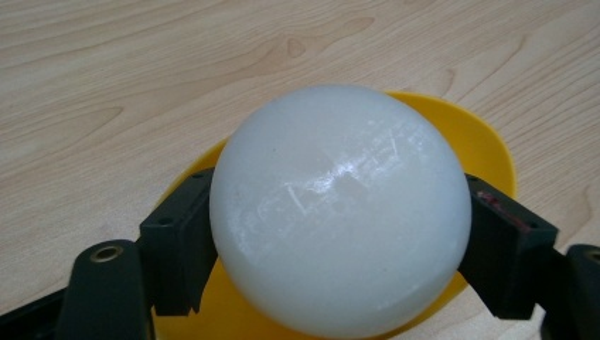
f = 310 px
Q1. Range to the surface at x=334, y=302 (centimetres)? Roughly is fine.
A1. It's 6 cm away.

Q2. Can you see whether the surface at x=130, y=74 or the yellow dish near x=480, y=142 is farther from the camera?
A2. My answer is the surface at x=130, y=74.

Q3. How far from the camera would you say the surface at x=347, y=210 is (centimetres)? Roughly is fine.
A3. Depth: 7 cm.

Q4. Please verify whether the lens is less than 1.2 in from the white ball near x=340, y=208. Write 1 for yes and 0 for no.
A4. 0

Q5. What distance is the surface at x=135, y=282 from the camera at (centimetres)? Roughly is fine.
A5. I'd estimate 6 cm.

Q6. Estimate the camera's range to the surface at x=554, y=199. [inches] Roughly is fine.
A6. Around 6 in.

